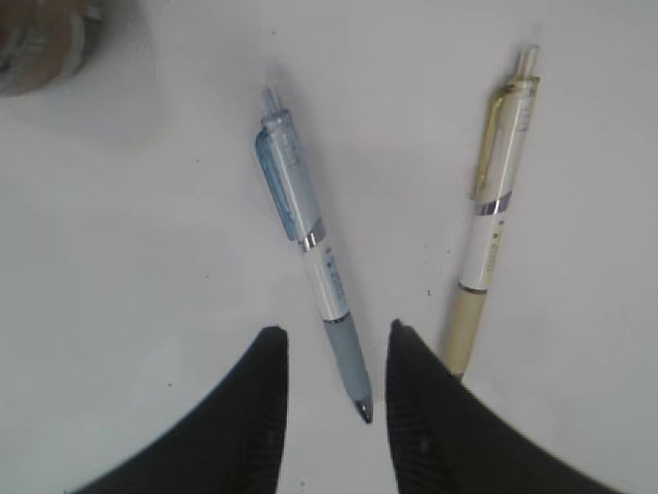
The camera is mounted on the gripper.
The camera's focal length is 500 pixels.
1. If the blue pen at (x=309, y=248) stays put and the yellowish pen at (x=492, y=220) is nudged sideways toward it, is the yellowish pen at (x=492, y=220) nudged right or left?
Left
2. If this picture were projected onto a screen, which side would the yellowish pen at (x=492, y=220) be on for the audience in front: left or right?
Right
